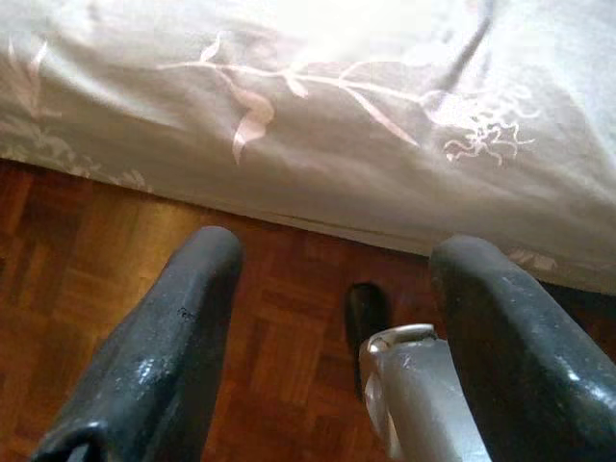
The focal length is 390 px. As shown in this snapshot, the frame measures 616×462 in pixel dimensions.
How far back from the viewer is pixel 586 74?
247 millimetres

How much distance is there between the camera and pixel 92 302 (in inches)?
28.29

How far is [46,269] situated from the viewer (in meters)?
0.74

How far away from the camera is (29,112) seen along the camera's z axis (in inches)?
13.09

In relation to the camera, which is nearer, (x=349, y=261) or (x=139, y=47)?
(x=139, y=47)

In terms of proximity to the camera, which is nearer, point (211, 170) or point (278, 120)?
point (278, 120)

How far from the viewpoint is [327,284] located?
67.9 centimetres

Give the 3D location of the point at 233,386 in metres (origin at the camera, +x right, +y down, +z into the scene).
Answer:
(-0.135, 0.280, 0.686)

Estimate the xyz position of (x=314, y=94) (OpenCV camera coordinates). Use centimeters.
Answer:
(0.4, -9.5, 27.0)

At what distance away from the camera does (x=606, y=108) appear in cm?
24.4

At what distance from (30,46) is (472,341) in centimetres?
37.9

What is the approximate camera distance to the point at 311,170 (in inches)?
11.65

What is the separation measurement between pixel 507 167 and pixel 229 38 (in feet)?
0.71

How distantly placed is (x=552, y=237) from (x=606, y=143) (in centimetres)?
7.2

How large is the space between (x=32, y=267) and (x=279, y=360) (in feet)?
1.69

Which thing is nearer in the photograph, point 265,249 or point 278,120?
point 278,120

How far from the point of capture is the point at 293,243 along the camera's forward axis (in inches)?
27.08

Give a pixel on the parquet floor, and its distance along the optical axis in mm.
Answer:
[107,261], 721 mm
